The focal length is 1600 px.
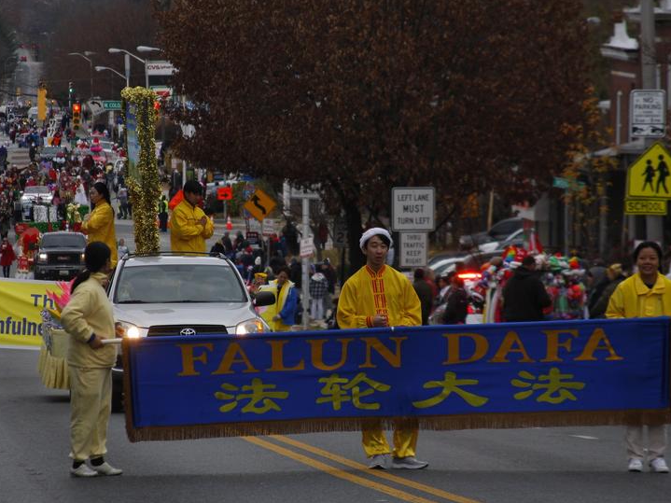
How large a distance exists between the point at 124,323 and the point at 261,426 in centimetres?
480

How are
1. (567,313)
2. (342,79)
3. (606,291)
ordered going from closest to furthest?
1. (606,291)
2. (567,313)
3. (342,79)

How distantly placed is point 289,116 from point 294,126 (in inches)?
19.2

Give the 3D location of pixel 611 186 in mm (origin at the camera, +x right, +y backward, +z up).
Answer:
(8389, -48724, 1984)

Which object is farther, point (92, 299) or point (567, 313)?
point (567, 313)

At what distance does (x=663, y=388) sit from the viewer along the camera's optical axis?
13277 millimetres

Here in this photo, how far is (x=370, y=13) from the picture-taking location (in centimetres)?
3772

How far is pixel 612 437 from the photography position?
17.2 metres

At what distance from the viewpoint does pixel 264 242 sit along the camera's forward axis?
184 feet

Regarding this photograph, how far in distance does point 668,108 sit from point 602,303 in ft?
71.0

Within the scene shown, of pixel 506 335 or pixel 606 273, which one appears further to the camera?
pixel 606 273

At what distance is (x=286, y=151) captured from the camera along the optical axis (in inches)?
1544

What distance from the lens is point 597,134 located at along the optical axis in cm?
4427

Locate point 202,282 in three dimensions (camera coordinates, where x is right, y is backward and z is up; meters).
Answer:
(-1.59, -19.17, -0.37)

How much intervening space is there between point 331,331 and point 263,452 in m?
1.94

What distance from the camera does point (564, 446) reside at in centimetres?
1561

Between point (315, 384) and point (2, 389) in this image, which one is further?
point (2, 389)

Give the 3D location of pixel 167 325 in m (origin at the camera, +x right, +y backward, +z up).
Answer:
(-1.85, -17.52, -0.81)

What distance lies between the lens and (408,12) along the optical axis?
38.4 metres

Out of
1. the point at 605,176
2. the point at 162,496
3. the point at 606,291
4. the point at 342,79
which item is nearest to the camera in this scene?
the point at 162,496

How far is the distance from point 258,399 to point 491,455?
246 cm

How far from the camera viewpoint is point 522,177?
4221 cm

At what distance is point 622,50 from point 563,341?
36.3 meters
